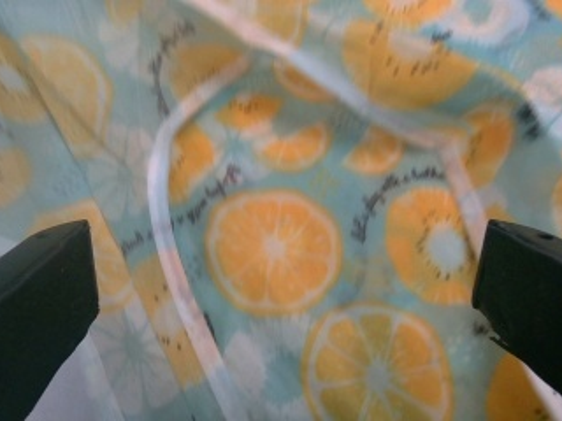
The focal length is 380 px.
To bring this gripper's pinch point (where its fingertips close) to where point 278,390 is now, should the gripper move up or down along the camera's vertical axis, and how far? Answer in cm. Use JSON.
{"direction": "down", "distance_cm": 5.5}

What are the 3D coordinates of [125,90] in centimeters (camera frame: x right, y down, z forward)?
(-7.4, -5.7, 17.6)

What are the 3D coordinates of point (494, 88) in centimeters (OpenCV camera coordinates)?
(9.7, -5.6, 18.2)

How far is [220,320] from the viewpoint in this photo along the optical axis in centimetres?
13.9

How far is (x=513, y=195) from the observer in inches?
6.29

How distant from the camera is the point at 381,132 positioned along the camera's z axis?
0.171 m

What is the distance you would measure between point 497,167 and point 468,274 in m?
0.049

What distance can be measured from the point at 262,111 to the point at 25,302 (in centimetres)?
13.5

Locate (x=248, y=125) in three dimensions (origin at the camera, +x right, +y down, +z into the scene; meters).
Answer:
(-0.015, -0.039, 0.173)

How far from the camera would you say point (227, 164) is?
16.5cm

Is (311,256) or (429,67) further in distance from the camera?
(429,67)

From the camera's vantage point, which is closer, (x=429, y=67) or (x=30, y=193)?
(x=30, y=193)

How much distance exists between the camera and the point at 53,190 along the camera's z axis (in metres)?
0.158

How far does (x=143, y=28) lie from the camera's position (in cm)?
17.8

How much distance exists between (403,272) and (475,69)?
0.357 feet

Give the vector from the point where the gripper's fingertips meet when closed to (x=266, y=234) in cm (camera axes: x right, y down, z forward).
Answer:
(-0.5, 0.3, 3.9)

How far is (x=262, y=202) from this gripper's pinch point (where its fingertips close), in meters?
0.046

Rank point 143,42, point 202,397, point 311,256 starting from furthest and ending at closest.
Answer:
point 143,42 > point 311,256 > point 202,397

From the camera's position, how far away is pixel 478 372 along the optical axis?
0.135 meters

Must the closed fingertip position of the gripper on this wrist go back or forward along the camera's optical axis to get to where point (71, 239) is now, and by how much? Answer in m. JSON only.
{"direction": "back", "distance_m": 0.037}

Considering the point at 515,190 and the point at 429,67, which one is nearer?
the point at 515,190

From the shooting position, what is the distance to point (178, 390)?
128mm

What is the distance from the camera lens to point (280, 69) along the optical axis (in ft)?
0.600

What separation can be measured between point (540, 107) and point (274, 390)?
165 millimetres

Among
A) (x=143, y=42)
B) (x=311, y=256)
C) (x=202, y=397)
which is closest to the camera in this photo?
(x=202, y=397)

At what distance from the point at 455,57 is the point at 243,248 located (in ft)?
0.456

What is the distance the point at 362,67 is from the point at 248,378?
14.6 cm
